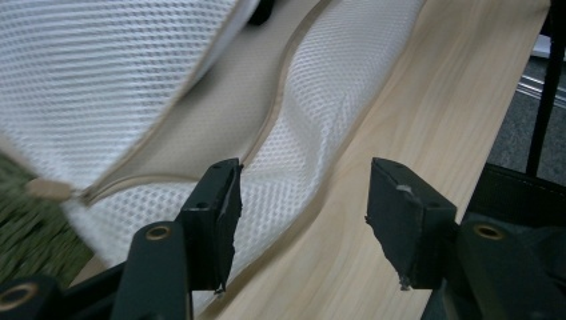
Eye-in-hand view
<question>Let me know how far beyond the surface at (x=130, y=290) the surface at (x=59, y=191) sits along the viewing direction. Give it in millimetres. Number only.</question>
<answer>93</answer>
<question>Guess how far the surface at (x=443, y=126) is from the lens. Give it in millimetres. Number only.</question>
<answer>194</answer>
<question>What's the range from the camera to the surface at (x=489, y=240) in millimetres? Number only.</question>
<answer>62</answer>
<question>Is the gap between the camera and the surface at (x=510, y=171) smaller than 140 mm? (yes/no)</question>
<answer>no</answer>
